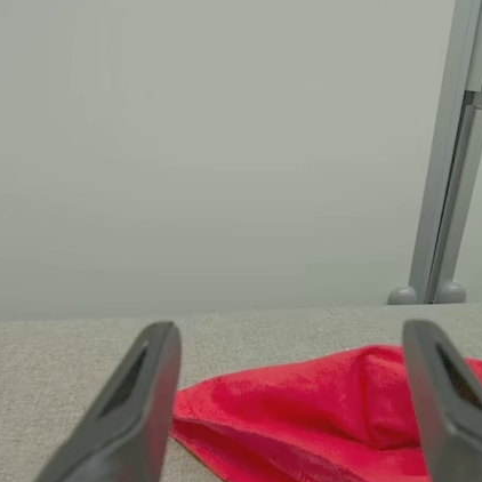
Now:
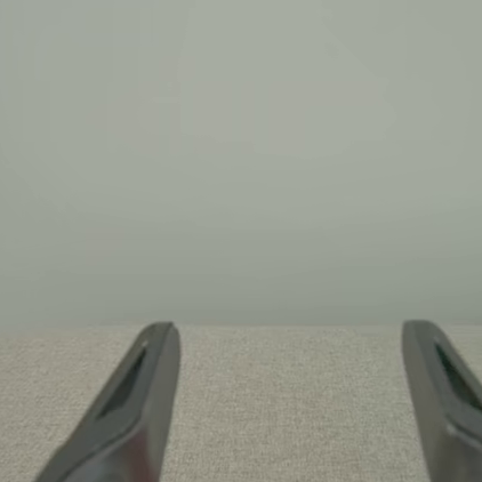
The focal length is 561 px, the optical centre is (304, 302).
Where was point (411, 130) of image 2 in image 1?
[291, 102]
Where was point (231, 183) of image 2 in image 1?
[93, 159]
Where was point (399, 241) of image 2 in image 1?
[283, 222]
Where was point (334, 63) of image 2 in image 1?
[203, 25]
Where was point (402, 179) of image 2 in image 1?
[284, 155]
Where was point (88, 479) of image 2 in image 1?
on the gripper
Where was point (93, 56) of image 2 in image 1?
out of view
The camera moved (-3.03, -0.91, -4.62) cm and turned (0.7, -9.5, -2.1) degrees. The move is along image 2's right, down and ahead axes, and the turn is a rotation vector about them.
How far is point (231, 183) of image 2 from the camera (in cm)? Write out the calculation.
Same point in image 1: (93, 159)
Lens distortion: small
With the camera's turn undone = (93, 159) rotated by (-0.7, 9.5, 2.1) degrees = (199, 167)
Shift in x = 199 - 231 = -32 px
Pixels from centre = 199 - 304 = -105 px
Depth = (focal length · move right - pixels from centre · move ahead) / shift = (561 · (-3.03) - (-105) · (-4.62)) / (-32) = (-1699.83 - 485.1) / (-32) = -2184.93 / (-32) = 68.3 cm
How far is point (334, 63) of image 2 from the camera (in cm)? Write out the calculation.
Same point in image 1: (203, 25)
Lens distortion: small
With the camera's turn undone = (203, 25) rotated by (-0.7, 9.5, 2.1) degrees = (307, 36)
Shift in x = 307 - 334 = -27 px
Pixels from centre = 307 - 304 = 3 px
Depth = (focal length · move right - pixels from centre · move ahead) / shift = (561 · (-3.03) - 3 · (-4.62)) / (-27) = (-1699.83 - (-13.86)) / (-27) = -1685.97 / (-27) = 62.4 cm
